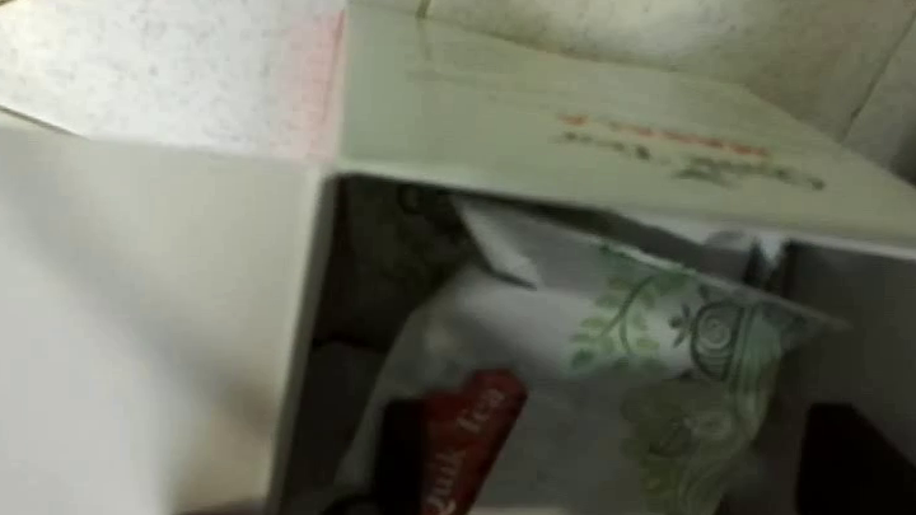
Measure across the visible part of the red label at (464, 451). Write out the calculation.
True size ~ 1.3 cm
Edge pixels: (425, 431), (491, 465)
Size in pixels = sqrt((491 - 425)**2 + (465 - 431)**2) = 74 px
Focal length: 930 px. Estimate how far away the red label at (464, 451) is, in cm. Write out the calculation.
Depth = focal length * true size / size in pixels = 930 * 1.3 / 74 = 16.3 cm
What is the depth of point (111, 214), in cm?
10.8
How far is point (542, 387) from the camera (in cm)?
15.7
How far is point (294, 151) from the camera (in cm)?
22.5
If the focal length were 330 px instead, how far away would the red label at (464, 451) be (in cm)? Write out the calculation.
Depth = focal length * true size / size in pixels = 330 * 1.3 / 74 = 5.8 cm
